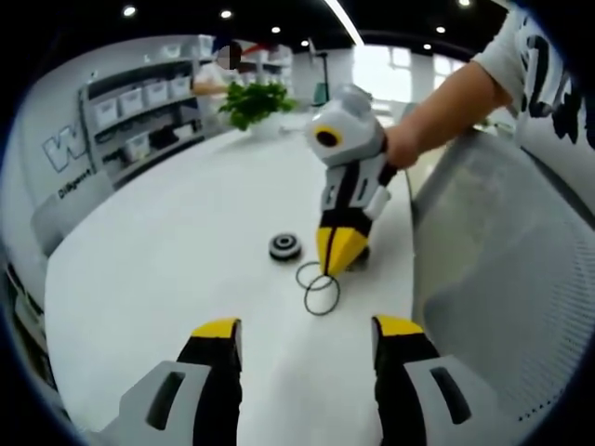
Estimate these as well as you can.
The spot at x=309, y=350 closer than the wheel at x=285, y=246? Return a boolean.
true
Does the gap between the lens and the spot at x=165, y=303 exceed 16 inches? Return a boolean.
false
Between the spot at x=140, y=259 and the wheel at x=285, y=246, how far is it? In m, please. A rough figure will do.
The distance is about 0.28 meters.
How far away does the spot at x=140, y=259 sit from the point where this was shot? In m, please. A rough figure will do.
Roughly 0.27 meters.
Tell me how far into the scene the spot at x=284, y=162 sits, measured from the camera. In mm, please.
Looks like 561 millimeters.
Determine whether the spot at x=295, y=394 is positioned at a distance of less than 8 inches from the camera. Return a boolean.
true
